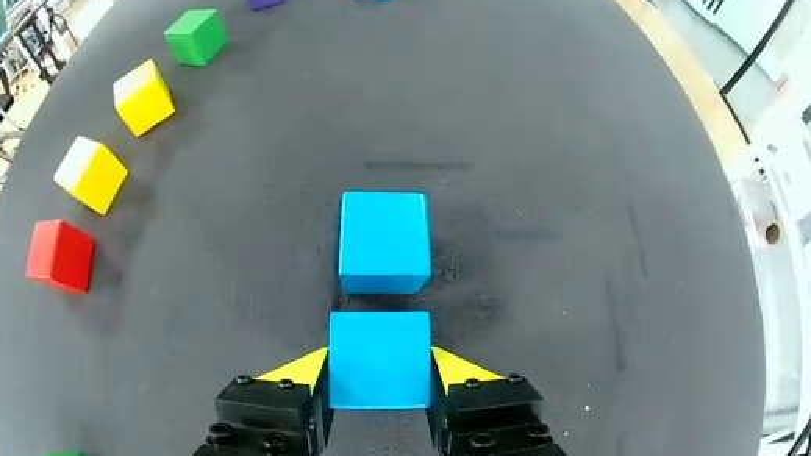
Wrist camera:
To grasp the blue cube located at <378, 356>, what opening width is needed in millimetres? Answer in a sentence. I'd say 30 mm.
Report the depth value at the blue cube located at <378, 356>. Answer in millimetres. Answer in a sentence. It's 92 mm away.
